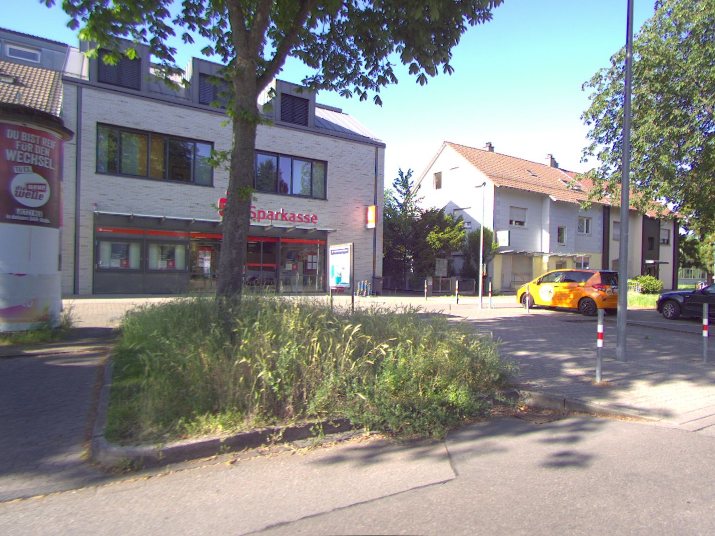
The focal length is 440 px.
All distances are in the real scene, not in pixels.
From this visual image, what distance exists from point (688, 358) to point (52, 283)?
11942 mm

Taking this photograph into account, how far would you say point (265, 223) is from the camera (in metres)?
19.7

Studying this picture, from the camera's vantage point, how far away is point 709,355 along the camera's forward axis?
25.7 feet

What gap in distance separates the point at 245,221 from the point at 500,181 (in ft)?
76.5

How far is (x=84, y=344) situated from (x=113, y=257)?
1055cm

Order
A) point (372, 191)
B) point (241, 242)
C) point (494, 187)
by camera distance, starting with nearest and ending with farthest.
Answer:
point (241, 242) < point (372, 191) < point (494, 187)

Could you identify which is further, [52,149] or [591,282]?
[591,282]

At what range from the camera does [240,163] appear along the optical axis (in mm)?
6570

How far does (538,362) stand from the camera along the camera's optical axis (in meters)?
7.11

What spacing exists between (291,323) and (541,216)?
28111mm

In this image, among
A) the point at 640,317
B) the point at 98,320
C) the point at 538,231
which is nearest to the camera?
the point at 98,320

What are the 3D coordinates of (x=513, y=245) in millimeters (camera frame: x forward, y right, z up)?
(28271, 10213, 1379)

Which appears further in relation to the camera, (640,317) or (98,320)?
(640,317)

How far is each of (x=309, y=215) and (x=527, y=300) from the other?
9.86m

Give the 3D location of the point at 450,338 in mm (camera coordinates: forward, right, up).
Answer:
(5796, 1244, -899)

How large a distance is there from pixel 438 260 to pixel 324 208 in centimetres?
784

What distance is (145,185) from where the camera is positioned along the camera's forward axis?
17.5 metres

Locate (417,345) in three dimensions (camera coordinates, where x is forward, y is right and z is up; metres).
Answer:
(5.14, 0.71, -0.88)

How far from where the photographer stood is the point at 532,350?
806 centimetres

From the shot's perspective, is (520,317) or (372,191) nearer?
(520,317)

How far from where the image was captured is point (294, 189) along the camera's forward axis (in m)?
21.2

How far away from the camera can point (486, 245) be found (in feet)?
88.4

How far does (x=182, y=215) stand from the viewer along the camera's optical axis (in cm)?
1817
